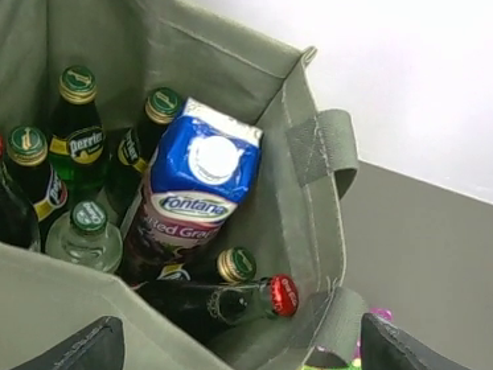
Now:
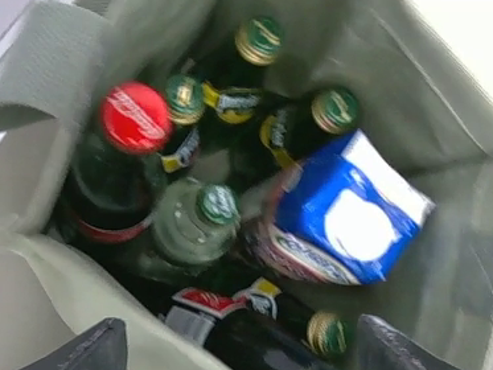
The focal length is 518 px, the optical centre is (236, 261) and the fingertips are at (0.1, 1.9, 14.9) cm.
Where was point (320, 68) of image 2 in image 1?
[146, 84]
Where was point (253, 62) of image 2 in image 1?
[78, 103]
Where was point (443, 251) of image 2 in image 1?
[279, 158]
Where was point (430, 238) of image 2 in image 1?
[268, 159]
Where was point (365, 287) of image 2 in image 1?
[239, 206]
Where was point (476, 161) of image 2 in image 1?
[275, 86]
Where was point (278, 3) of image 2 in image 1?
[93, 54]
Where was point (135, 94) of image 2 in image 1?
out of view
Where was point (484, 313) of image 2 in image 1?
[321, 174]
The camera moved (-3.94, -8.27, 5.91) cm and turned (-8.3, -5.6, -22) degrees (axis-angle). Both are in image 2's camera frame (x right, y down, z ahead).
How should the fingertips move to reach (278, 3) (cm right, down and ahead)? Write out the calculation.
Same point in image 1: (93, 54)
Lens distortion: small
Corrected for the turn = (93, 54) rotated by (8.3, 5.6, 22) degrees = (244, -66)
Shift in y = -66 - 3 = -69 px
Pixels from centre = -66 - 261 = -327 px
Depth = (focal length * move down - pixels from centre * move ahead) / shift = (518 * (-8.27) - (-327) * 5.91) / (-69) = (-4283.86 - (-1932.57)) / (-69) = -2351.29 / (-69) = 34.1 cm
Right of the camera = (x - centre x) * depth / focal length = (278 - 236) * 34.1 / 518 = 2.8 cm
Down from the camera = (y - centre y) * depth / focal length = (3 - 261) * 34.1 / 518 = -17.0 cm
From the fingertips = (right, down, depth) - fingertips = (2.8, -17.0, 34.1) - (0.1, 1.9, 14.9) = (2.7, -18.9, 19.2) cm
Between the fingers? no
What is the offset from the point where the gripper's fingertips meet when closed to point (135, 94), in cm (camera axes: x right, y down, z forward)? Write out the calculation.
Same point in image 1: out of view, so can't triangulate
Depth ~ 20.4 cm
Right of the camera = (x - centre x) * depth / focal length = (135 - 236) * 20.4 / 518 = -4.0 cm
Down from the camera = (y - centre y) * depth / focal length = (94 - 261) * 20.4 / 518 = -6.6 cm
From the fingertips = (right, down, depth) - fingertips = (-4.0, -6.6, 20.4) - (0.1, 1.9, 14.9) = (-4.1, -8.5, 5.5) cm
Between the fingers? no
